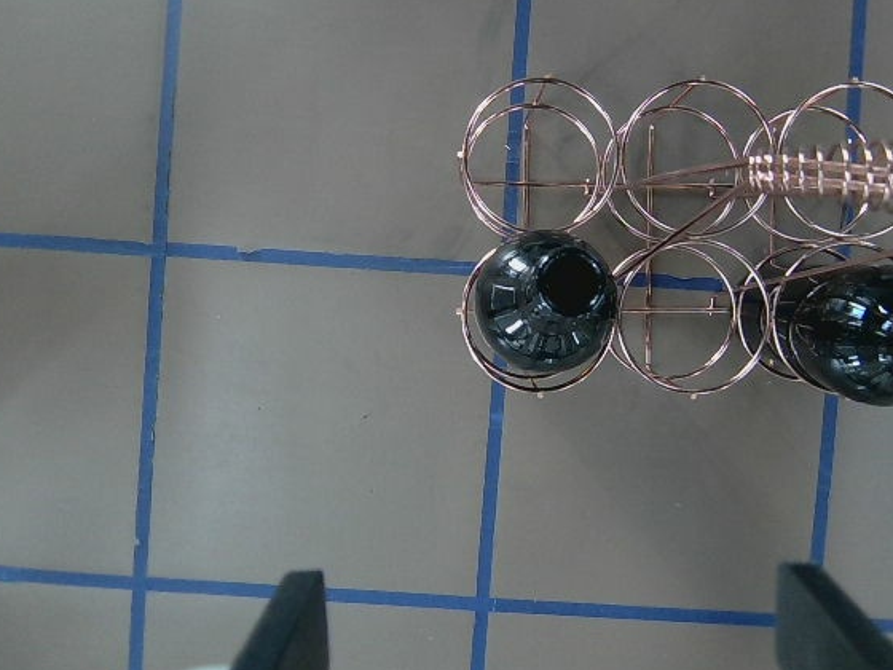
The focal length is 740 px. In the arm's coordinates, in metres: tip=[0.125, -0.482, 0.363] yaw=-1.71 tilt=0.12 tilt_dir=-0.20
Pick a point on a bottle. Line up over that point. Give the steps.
Bottle: pixel (546, 286)
Going straight down, the gripper lands at: (507, 402)
Error right in the image ≈ 0.008 m
Error up in the image ≈ 0.070 m
Image right, in the arm's axes = (cos(yaw), sin(yaw)) = (cos(-1.71), sin(-1.71)) = (-0.139, -0.990)
Image up, in the arm's axes = (-sin(yaw), cos(yaw)) = (0.990, -0.139)
Move = error right · image right + error up · image up = 0.008 · (-0.139, -0.990) + 0.070 · (0.990, -0.139) = (0.068, -0.018) m
Target = tip + move = (0.125, -0.482) + (0.068, -0.018) = (0.193, -0.500) m
Distance to move = √(0.068² + (-0.018)²) = 0.070 m
Lined up before the move (within 0.02 m)? 0.070 ≥ 0.02, so no
